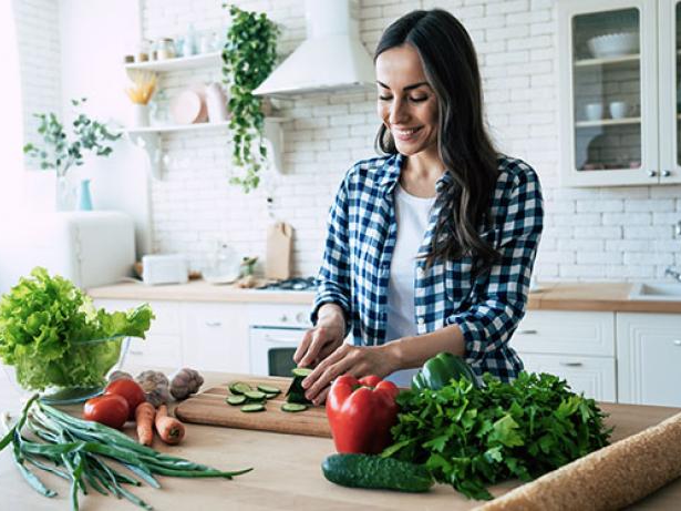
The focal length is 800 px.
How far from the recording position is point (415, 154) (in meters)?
2.26

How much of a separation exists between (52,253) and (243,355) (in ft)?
4.54

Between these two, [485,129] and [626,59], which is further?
[626,59]

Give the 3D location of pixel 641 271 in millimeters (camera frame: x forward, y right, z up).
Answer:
(4199, 1574, -81)

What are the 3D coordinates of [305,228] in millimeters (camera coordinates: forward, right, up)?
(4947, -220, 164)

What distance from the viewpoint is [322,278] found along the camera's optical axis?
240 centimetres

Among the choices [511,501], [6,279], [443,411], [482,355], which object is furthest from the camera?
[6,279]

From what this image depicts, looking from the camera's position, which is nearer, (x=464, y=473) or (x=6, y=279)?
(x=464, y=473)

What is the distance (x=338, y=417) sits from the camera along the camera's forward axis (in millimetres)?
1485

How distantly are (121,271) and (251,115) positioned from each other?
1.41 metres

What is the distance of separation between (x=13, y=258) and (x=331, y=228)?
3.17 metres

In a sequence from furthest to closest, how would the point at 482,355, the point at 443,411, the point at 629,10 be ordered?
the point at 629,10 → the point at 482,355 → the point at 443,411

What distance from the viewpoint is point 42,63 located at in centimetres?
545

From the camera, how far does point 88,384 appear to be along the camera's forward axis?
198cm

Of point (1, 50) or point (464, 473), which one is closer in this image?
point (464, 473)

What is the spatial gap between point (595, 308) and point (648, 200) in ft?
2.82

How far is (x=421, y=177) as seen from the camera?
7.56 feet

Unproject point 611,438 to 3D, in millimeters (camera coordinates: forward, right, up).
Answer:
(1602, 541, -365)

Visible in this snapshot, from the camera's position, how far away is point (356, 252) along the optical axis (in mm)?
2341

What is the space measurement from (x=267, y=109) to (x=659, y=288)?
7.98 ft

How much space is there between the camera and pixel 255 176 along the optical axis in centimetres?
483

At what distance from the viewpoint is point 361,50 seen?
14.4 feet

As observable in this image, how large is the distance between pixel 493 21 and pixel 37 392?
10.9 ft
